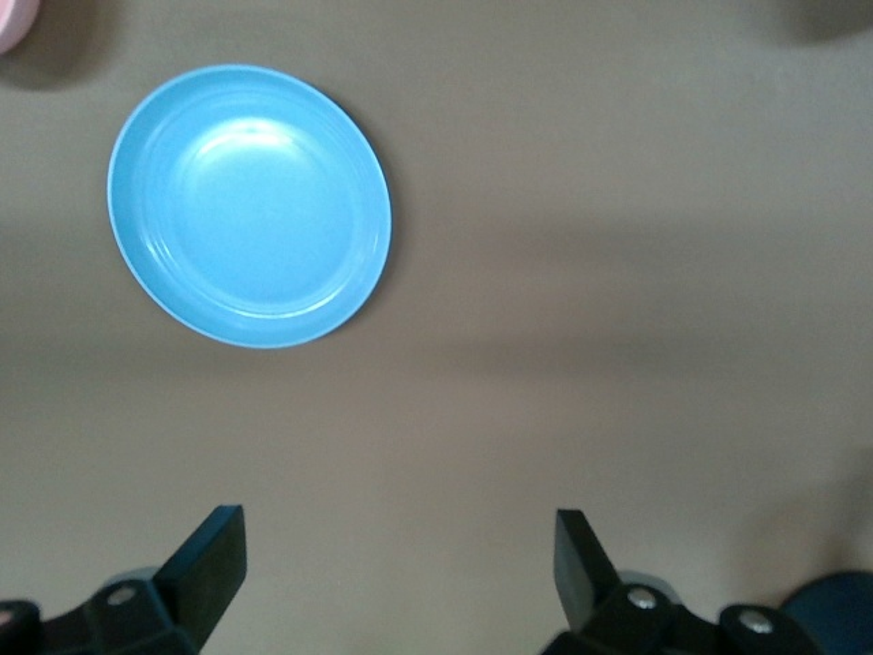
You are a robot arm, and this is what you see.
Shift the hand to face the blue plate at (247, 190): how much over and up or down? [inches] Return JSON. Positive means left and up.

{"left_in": 5.0, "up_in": 5.3}

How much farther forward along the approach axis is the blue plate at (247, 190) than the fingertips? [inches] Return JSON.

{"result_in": 9.4}

